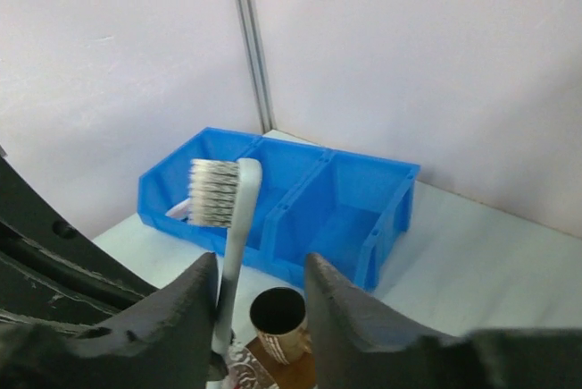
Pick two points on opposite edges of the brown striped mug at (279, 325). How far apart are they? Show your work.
Physical size ≈ 9.3 cm
Endpoints: (274, 288), (285, 364)
Size in the image = √((285 - 274)² + (364 - 288)²) = 77 px
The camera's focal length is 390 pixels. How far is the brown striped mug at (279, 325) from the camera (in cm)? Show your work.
Distance = focal length × physical size / size in the image = 390 × 9.3 / 77 = 47.1 cm
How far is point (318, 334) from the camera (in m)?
0.109
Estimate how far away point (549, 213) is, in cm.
62.3
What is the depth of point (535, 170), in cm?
60.7
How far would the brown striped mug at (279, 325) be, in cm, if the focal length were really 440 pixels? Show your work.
Distance = focal length × physical size / size in the image = 440 × 9.3 / 77 = 53.1 cm
